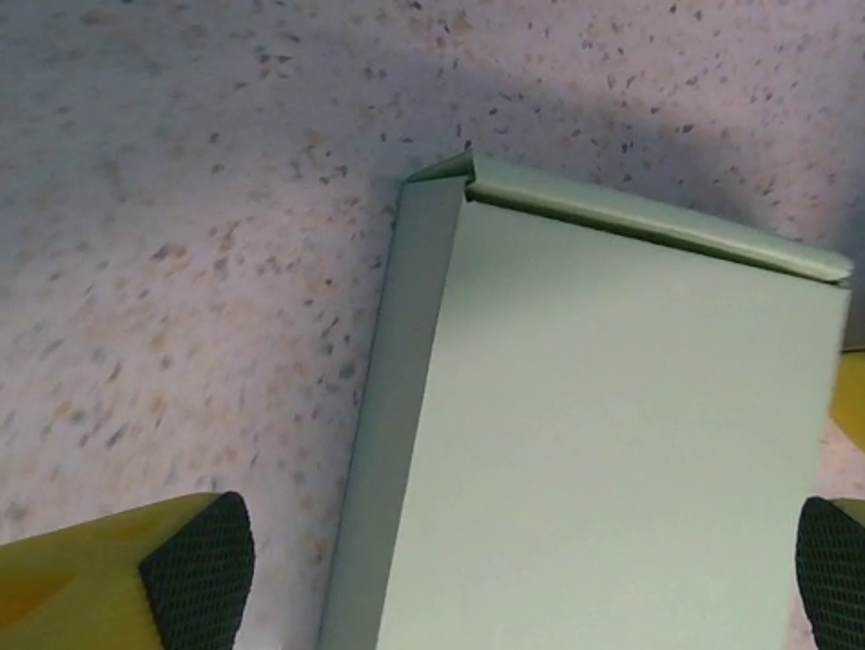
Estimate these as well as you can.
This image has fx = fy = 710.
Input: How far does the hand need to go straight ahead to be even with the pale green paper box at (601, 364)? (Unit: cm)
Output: About 5.4 centimetres.
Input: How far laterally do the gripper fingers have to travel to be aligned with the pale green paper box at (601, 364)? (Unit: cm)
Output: 1.5 centimetres right.
